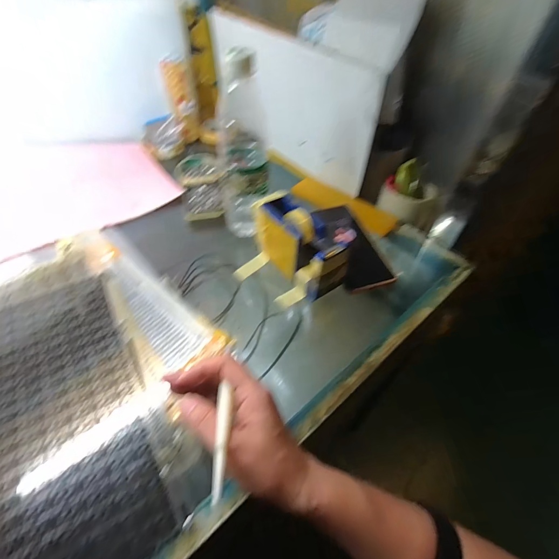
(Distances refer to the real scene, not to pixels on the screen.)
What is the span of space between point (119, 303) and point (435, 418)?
1007 millimetres

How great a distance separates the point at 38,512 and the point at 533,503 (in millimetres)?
1102

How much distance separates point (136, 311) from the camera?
0.368 m

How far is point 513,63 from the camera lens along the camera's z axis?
13.63 inches

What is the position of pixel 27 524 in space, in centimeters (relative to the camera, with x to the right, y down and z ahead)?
(-19.7, 19.1, 23.8)

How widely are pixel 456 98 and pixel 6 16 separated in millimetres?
914

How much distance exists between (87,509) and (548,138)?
27.66 inches

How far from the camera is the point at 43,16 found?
2.241ft

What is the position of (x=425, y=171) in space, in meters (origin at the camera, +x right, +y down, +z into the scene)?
(0.247, -0.182, 0.514)

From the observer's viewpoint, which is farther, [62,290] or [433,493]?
[433,493]

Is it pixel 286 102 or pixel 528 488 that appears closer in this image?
pixel 286 102

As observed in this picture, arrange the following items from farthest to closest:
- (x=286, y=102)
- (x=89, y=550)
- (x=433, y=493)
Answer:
(x=433, y=493), (x=286, y=102), (x=89, y=550)

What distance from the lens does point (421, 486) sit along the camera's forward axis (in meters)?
0.978

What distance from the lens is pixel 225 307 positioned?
0.586 meters

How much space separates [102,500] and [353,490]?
20.3 centimetres

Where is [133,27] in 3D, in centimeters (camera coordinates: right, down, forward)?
(-36.1, -62.3, 75.4)

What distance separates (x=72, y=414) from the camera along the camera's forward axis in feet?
0.945

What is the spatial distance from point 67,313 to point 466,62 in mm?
598

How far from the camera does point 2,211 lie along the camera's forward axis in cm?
46.1

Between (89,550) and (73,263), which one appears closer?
(89,550)

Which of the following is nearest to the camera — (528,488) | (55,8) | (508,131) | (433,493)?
(508,131)

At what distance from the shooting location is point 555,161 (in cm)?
43.1

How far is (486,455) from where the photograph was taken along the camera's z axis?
0.888 m
